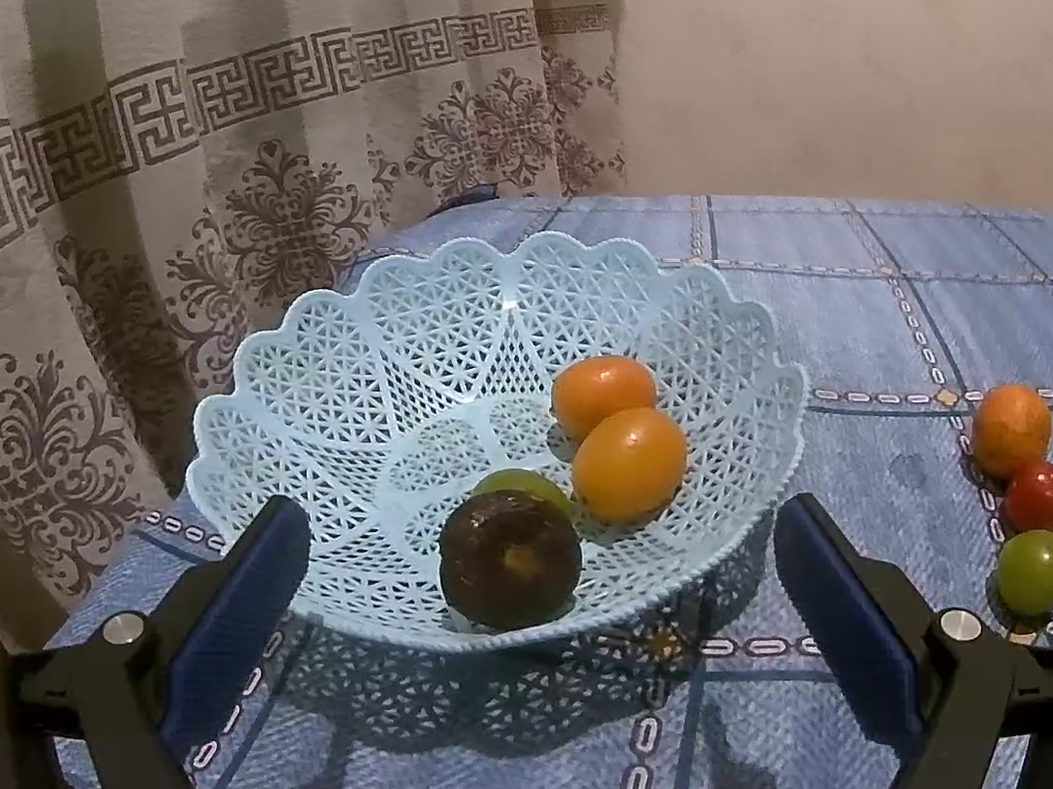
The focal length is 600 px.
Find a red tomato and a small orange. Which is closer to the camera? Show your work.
Red tomato: at (1039, 496), depth: about 15.5 cm
Small orange: at (627, 470), depth: about 19.5 cm
Depths: 15.5 < 19.5
Closer to the camera: red tomato
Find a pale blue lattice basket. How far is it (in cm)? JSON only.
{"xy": [399, 390], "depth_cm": 27.5}
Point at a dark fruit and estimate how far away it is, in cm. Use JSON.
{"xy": [507, 549], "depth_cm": 15.1}
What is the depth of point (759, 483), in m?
0.168
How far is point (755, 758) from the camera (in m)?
0.124
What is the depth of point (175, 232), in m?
0.264
